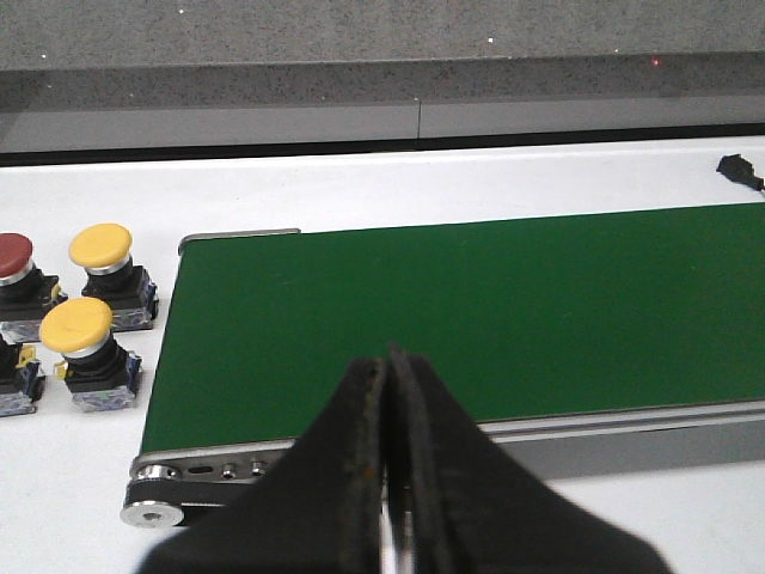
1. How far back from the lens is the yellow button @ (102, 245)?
37.5 centimeters
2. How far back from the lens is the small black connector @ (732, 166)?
54.0 centimeters
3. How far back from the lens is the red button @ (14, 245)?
37.5 centimeters
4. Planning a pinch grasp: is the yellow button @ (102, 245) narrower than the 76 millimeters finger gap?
Yes
